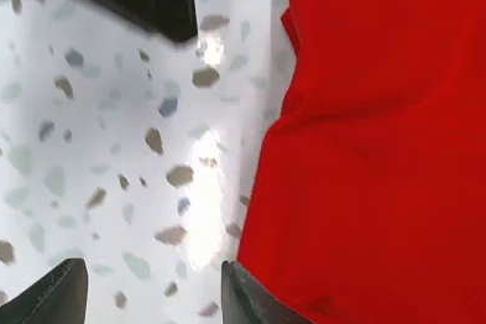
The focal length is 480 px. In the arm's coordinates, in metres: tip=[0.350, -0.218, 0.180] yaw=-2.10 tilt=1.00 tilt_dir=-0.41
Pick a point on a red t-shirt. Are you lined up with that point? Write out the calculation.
Red t-shirt: at (418, 137)
Going straight down, the gripper lands at: (212, 266)
Gap right in the picture ≈ 0.123 m
Gap up in the picture ≈ 0.072 m
Picture right, in the arm's axes = (cos(yaw), sin(yaw)) = (cos(-2.10), sin(-2.10)) = (-0.505, -0.863)
Picture up, in the arm's axes = (-sin(yaw), cos(yaw)) = (0.863, -0.505)
Move = gap right × picture right + gap up × picture up = 0.123 × (-0.505, -0.863) + 0.072 × (0.863, -0.505) = (0.000, -0.143) m
Goal = tip + move = (0.350, -0.218) + (0.000, -0.143) = (0.350, -0.361) m
Length of the move = √(0.000² + (-0.143)²) = 0.143 m
Lined up (within 0.02 m)? 0.143 ≥ 0.02, so no
